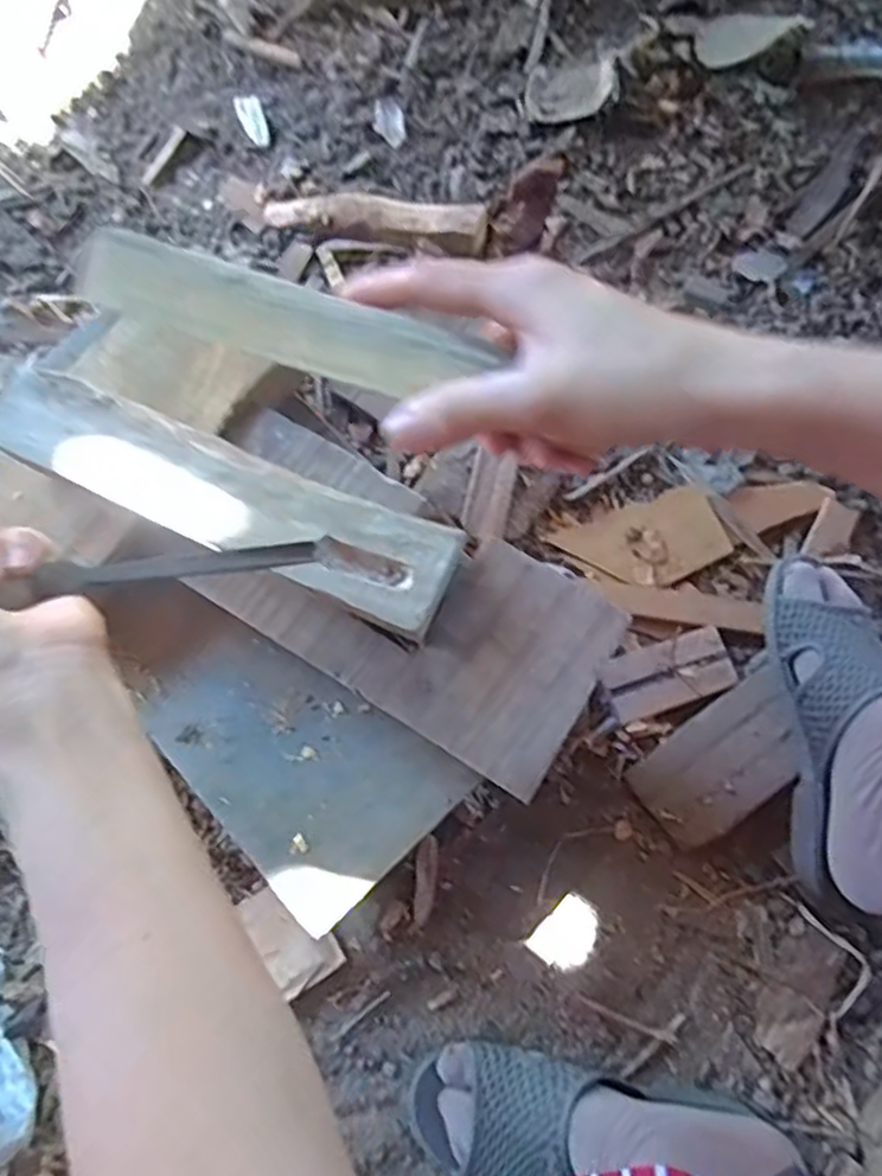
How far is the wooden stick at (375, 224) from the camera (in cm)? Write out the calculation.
Edge pixels: (262, 210), (487, 231)
Real size: about 21.8 cm
Size in the image = sqrt((487 - 262)^2 + (231 - 210)^2) = 226 px
Focal length: about 780 px
Depth = focal length * real size / size in the image = 780 * 21.8 / 226 = 75.2 cm
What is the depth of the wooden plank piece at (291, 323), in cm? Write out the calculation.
Edge pixels: (85, 243), (497, 368)
Real size: about 16.7 cm
Size in the image = sqrt((497 - 85)^2 + (368 - 243)^2) = 431 px
Depth = focal length * real size / size in the image = 780 * 16.7 / 431 = 30.2 cm
